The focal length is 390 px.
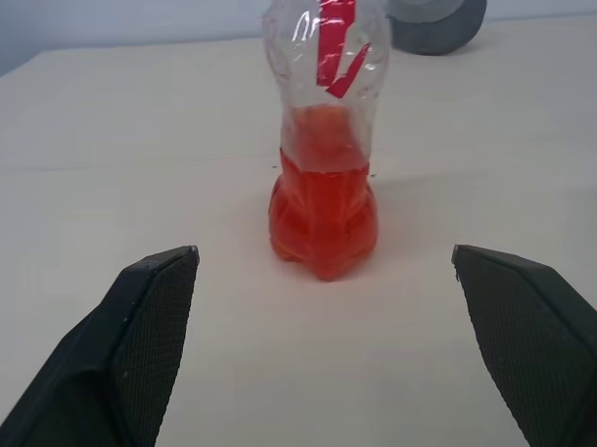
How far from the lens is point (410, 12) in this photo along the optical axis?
0.456 metres

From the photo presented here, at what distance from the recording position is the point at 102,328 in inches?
2.43

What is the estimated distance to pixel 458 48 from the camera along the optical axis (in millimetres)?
487

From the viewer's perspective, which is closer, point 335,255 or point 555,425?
point 555,425

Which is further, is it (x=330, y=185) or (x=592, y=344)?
(x=330, y=185)

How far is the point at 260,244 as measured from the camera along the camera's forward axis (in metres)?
0.228

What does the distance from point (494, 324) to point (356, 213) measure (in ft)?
0.347

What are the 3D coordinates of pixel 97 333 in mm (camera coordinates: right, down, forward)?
(-32, 18, 61)

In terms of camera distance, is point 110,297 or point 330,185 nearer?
point 110,297

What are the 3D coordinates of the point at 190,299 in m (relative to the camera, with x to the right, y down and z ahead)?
(-0.027, 0.019, 0.095)

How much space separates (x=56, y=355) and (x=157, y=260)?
0.093 feet

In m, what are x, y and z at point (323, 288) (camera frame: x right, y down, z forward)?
(0.013, 0.034, 0.202)

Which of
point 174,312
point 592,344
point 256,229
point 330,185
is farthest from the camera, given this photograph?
point 256,229

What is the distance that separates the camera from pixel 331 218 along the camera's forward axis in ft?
0.585

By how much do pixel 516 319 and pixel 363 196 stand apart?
0.374 feet

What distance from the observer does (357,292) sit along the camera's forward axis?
198 mm

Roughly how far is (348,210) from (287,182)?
0.032 metres

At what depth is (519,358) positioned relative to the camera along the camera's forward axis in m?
0.074

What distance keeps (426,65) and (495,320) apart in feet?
1.436

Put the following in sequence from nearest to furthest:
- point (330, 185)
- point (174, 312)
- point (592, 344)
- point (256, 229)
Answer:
point (592, 344) < point (174, 312) < point (330, 185) < point (256, 229)

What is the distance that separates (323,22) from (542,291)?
0.105 metres

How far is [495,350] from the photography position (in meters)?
0.082

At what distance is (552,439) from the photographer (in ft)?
0.214
